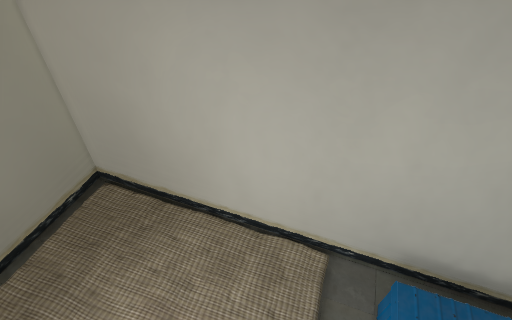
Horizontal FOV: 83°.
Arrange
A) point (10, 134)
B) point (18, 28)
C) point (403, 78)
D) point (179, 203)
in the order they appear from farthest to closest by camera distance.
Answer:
point (179, 203) → point (10, 134) → point (18, 28) → point (403, 78)

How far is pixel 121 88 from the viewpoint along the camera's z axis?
66.69 inches

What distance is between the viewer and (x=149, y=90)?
163.0cm

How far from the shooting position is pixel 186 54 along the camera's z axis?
139.5 centimetres

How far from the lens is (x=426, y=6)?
96.2 centimetres

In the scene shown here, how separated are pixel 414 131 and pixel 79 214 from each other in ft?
7.196

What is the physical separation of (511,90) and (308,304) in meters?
1.415

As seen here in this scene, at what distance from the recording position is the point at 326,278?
1.882m

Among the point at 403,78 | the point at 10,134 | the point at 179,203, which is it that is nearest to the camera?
the point at 403,78

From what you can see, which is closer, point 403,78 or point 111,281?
point 403,78

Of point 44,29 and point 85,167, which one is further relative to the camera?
point 85,167

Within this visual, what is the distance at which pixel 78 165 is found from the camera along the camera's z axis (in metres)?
2.210

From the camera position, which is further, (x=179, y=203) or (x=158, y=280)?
(x=179, y=203)

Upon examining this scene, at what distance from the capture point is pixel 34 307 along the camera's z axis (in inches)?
64.12

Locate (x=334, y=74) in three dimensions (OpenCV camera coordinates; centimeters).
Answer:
(33.0, -36.0, 121.5)

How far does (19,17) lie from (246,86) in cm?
132.1

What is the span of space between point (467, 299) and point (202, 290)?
1.656m

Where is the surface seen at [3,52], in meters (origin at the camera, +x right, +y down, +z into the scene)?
(-1.348, -0.574, 1.541)

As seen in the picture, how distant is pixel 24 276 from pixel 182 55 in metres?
1.636

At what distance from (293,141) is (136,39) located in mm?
941

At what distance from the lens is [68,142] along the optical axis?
81.59 inches

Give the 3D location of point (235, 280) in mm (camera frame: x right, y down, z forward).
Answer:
(-126, 741, 1776)

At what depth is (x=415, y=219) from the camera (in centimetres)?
158.8
